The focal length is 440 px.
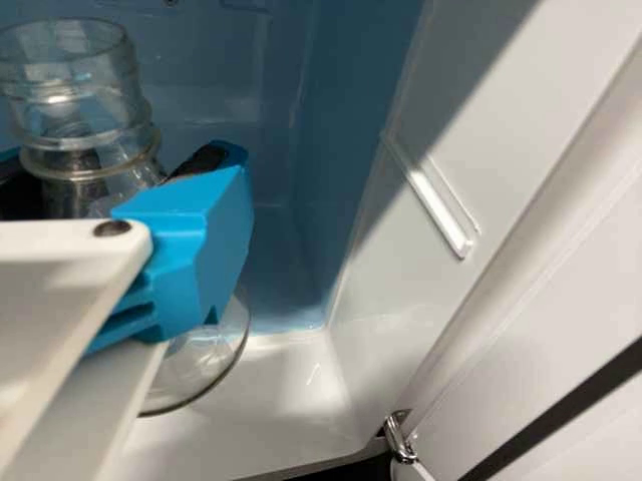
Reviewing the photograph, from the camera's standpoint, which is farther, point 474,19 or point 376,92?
point 376,92

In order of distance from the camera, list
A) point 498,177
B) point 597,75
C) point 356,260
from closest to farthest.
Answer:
1. point 597,75
2. point 498,177
3. point 356,260

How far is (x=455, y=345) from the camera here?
0.172 metres

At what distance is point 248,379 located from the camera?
270mm

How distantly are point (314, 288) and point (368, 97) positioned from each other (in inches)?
5.79

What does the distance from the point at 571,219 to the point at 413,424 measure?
0.136m

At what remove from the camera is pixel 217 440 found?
24.4 cm

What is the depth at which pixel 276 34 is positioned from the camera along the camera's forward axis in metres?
0.280

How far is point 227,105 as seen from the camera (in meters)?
0.308

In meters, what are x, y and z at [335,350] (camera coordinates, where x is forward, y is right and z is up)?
(0.279, 0.012, -0.070)

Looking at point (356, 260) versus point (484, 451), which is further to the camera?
point (356, 260)

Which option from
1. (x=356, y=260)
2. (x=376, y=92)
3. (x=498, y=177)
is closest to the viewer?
(x=498, y=177)

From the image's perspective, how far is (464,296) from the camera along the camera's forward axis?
0.146 metres

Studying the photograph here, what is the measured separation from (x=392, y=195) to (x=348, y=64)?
84 mm

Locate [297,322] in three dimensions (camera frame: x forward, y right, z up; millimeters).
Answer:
(301, -14, -56)

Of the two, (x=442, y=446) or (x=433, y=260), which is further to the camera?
(x=442, y=446)

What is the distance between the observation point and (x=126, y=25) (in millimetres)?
257

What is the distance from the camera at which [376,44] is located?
195 millimetres

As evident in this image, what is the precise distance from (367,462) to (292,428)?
58mm

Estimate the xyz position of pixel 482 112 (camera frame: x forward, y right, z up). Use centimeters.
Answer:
(13.2, 5.0, 3.9)

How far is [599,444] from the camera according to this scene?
140 mm

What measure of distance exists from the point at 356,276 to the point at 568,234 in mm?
127
